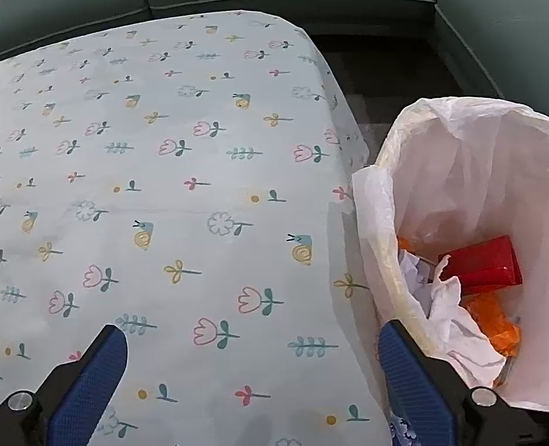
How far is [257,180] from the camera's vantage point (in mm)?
233

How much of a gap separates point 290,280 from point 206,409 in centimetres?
8.3

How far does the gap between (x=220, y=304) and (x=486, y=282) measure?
0.274 meters

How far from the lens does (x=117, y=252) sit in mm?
207

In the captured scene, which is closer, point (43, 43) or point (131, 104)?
point (131, 104)

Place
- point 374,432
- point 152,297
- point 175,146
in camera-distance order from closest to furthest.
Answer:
1. point 374,432
2. point 152,297
3. point 175,146

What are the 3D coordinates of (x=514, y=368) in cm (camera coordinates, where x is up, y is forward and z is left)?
(-14.6, 28.4, -24.8)

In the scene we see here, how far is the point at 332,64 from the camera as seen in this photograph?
39.61 inches

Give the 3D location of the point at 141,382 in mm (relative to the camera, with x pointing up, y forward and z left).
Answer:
(-84, 167, 69)

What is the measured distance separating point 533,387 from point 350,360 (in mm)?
234

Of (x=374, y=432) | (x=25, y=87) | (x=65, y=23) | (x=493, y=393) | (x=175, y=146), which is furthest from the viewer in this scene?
(x=65, y=23)

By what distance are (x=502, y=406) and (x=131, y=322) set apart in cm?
18.1

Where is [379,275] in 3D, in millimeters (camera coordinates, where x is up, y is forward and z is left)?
(-26, 172, -53)

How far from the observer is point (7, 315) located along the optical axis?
0.182 meters

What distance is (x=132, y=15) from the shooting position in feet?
2.208

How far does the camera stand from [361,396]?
0.164 metres

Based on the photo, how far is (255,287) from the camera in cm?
19.6

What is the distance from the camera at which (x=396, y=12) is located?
72.4cm

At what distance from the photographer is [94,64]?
0.322 m

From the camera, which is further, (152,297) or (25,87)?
(25,87)

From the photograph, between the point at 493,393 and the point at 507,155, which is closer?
the point at 493,393

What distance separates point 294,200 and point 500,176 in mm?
213

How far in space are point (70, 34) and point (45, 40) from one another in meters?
0.074
